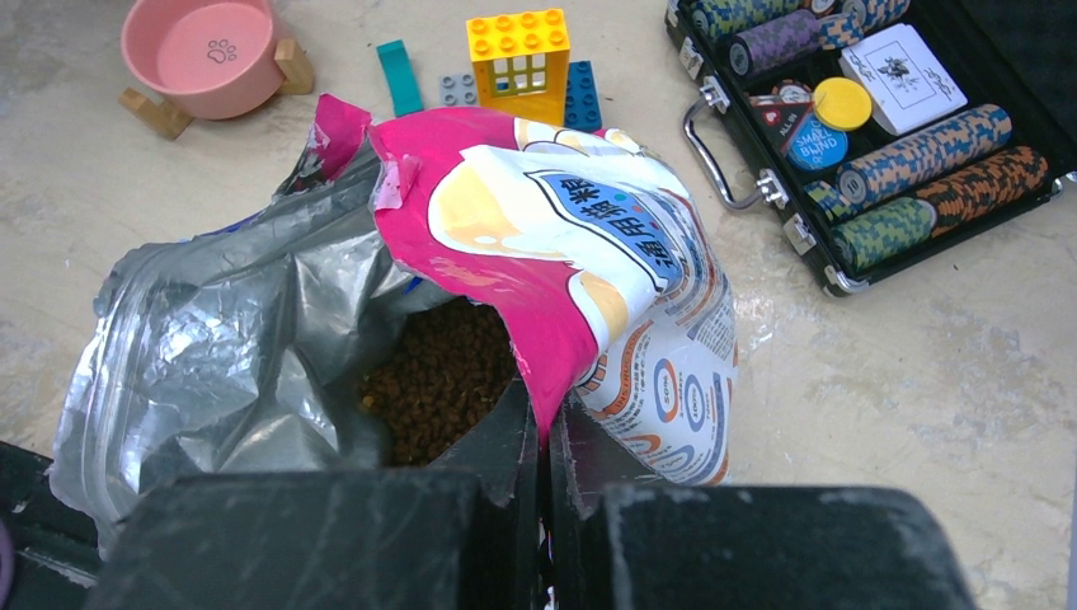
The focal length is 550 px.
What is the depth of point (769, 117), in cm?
46.7
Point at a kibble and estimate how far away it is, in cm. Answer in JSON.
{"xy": [436, 388], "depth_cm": 37.1}
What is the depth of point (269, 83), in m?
0.47
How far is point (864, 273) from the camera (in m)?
0.42
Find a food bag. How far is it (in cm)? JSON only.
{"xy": [536, 215], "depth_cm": 14.8}
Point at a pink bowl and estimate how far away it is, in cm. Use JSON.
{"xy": [200, 43], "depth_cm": 48.2}
